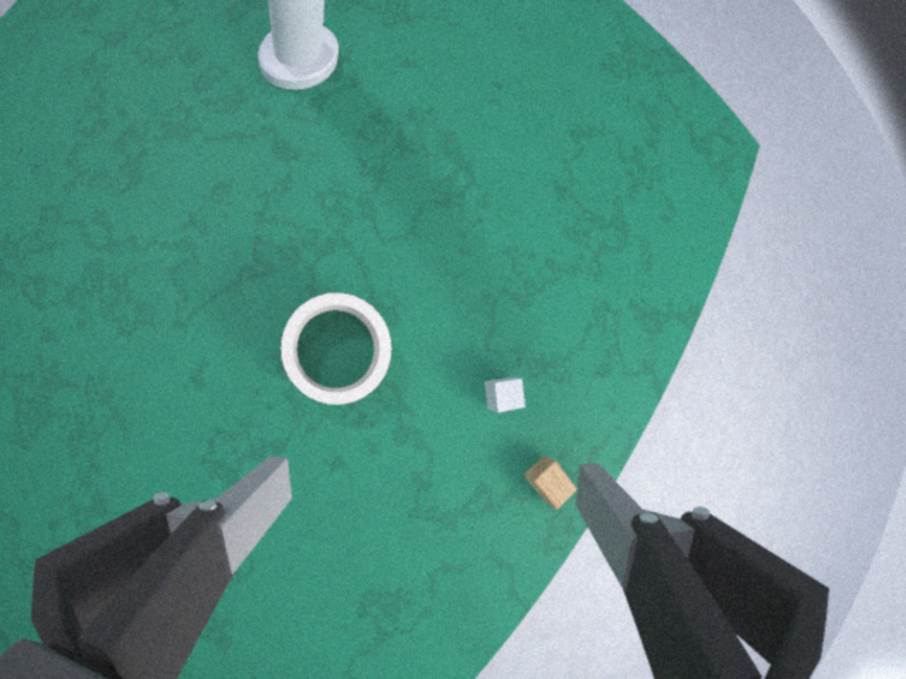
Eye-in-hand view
Relative to the jaws and in their own frame, the roll of tape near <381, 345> is 56 millimetres to the left, 17 millimetres up and 247 millimetres forward.
The off-center distance of the block near <504, 393> from the gripper centerline is 57 millimetres to the right.
In the end effector's own frame, reaching point <326, 613> takes a move of 131 millimetres to the left, 274 millimetres down and 236 millimetres forward.
In the wrist camera image, the vertical offset of point <283, 201> from the gripper's pointing line is 157 millimetres up.
The left-right offset of the block near <549, 481> with respect to the end effector is 109 millimetres to the right.
For a straight-on approach to point <181, 286>, shift the end effector 259 millimetres to the left and 74 millimetres up.
